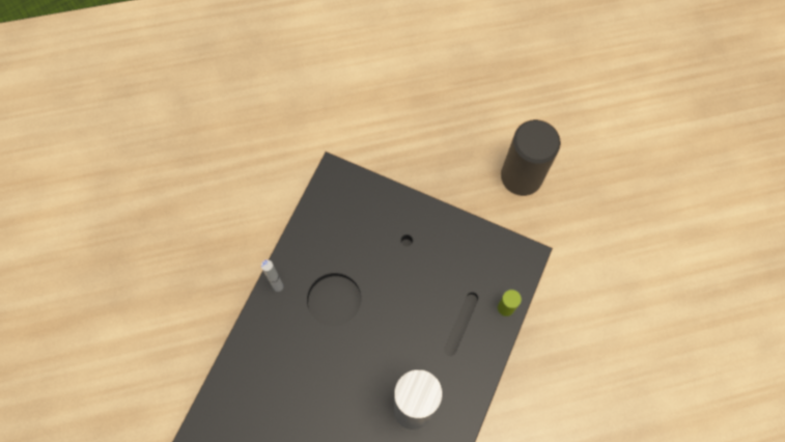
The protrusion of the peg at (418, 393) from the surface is 5.6 cm.
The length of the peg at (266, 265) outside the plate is 3.3 cm.
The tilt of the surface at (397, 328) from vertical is 90 degrees.
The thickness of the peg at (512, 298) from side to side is 0.7 cm.
